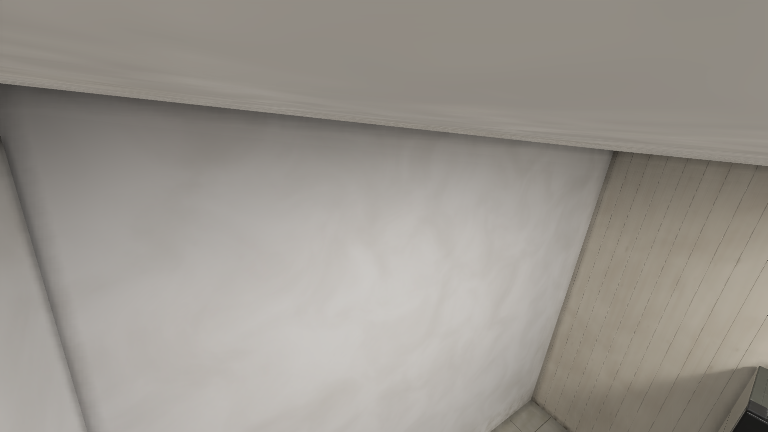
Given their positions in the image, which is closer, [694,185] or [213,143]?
[213,143]

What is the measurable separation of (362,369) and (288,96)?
4.947 ft

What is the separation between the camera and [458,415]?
2151 millimetres

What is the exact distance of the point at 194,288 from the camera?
0.861 metres

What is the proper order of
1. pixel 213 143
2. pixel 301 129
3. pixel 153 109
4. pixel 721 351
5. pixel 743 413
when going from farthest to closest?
pixel 721 351, pixel 743 413, pixel 301 129, pixel 213 143, pixel 153 109

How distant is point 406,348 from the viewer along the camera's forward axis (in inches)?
60.51

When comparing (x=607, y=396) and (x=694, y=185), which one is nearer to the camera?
(x=694, y=185)

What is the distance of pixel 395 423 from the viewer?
170.4cm

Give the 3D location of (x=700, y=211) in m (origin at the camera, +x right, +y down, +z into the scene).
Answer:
(2.100, -0.030, 1.875)

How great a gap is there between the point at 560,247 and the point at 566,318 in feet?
2.839

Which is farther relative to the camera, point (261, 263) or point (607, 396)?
point (607, 396)

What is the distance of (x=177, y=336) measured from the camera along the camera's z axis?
876 mm

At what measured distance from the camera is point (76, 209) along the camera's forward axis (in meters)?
0.667

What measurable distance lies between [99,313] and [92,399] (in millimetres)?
276

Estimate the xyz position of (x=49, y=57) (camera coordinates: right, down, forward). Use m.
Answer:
(-0.087, -0.041, 0.073)

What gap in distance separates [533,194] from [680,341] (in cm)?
157.2

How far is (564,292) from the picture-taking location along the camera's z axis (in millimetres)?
2588

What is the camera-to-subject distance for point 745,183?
5.615 ft

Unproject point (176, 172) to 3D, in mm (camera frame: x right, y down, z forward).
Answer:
(-551, -116, 750)

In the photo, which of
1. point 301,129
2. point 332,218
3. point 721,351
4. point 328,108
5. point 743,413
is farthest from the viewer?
point 721,351

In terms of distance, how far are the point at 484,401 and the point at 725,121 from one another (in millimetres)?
2864

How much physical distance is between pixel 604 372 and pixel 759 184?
1.729m

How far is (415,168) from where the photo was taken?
3.906 feet
